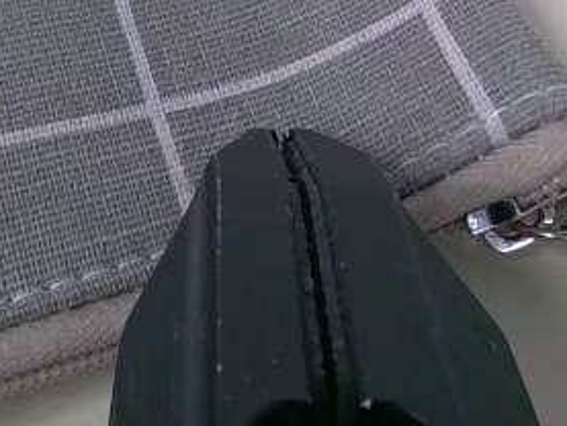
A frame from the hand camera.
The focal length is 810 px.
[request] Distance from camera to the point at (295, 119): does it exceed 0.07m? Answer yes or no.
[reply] Yes.
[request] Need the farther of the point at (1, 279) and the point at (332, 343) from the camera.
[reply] I'd go with the point at (1, 279).
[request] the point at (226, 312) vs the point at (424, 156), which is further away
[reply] Looks like the point at (424, 156).
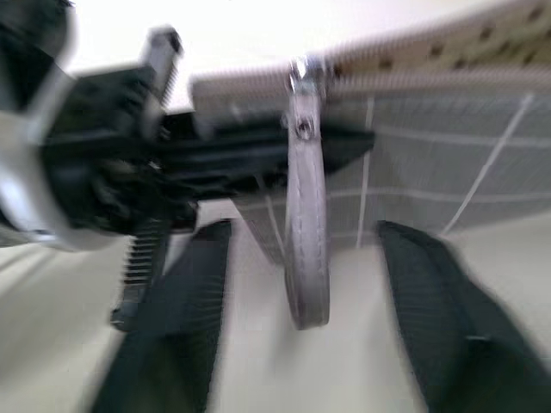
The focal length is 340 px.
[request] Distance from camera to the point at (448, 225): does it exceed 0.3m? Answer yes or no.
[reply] No.
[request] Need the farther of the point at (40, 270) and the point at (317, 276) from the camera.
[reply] I'd go with the point at (40, 270).
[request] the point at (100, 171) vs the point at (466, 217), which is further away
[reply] Looks like the point at (466, 217).
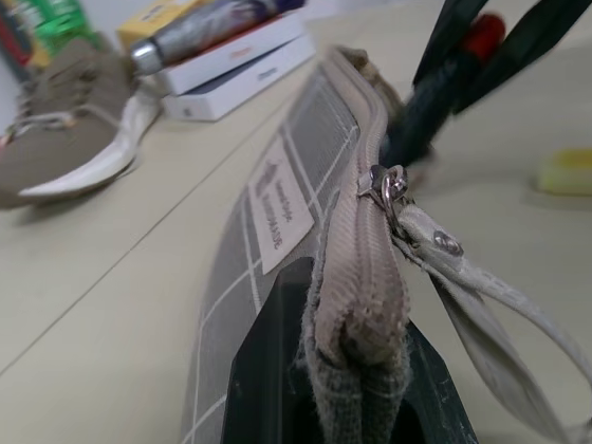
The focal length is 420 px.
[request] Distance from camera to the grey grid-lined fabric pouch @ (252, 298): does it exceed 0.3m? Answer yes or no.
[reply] No.
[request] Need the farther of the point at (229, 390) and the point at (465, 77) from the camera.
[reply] I'd go with the point at (465, 77).
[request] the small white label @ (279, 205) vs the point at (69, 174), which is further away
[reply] Looks like the point at (69, 174).
